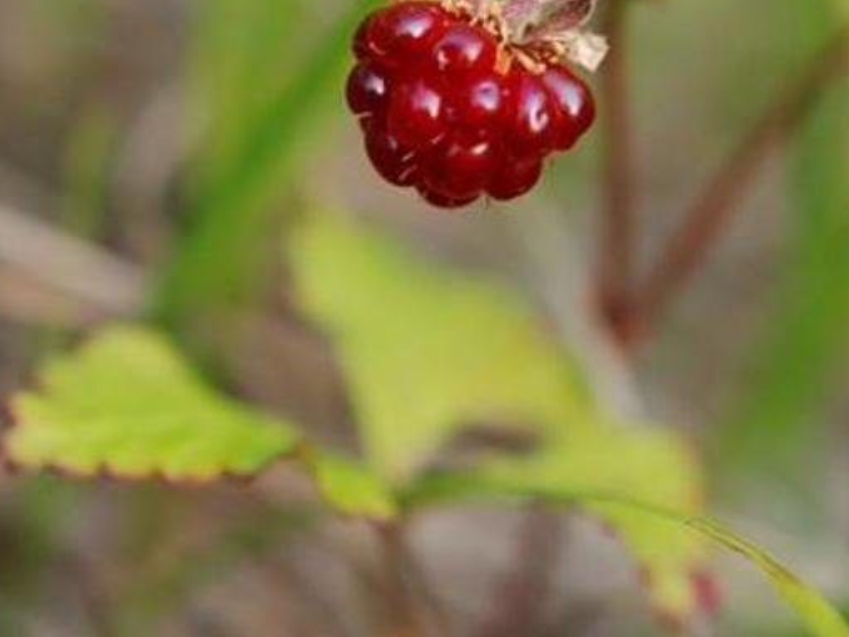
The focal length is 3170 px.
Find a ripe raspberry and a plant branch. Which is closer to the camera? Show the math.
Ripe raspberry: at (459, 104), depth: about 14.8 cm
Plant branch: at (749, 165), depth: about 21.4 cm
Depths: 14.8 < 21.4
Answer: ripe raspberry
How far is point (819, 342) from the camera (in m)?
0.240
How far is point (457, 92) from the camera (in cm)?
14.8
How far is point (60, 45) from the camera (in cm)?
29.0
